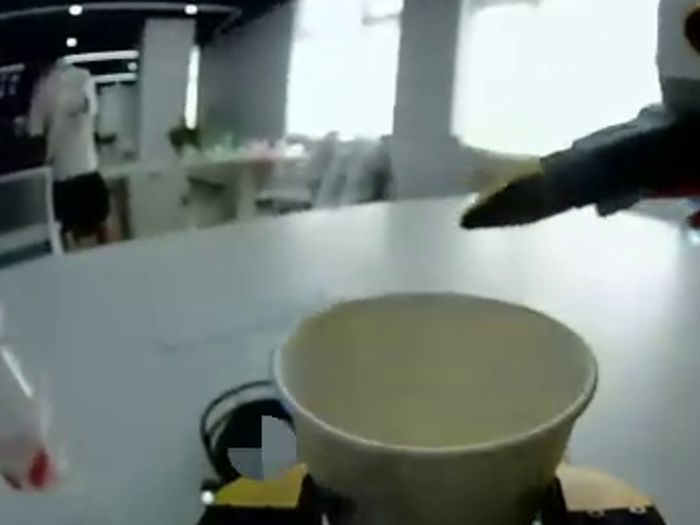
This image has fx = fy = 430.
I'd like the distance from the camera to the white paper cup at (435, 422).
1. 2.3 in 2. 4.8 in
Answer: 2.
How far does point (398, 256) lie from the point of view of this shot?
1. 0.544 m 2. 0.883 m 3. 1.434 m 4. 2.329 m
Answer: 2.
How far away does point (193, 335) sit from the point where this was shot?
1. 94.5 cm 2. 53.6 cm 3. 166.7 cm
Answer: 2.
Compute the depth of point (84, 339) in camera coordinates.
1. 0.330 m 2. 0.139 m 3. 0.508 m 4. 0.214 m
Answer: 3.
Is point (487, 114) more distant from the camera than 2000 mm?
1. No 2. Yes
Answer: 2.
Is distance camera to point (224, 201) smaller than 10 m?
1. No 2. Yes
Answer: 2.
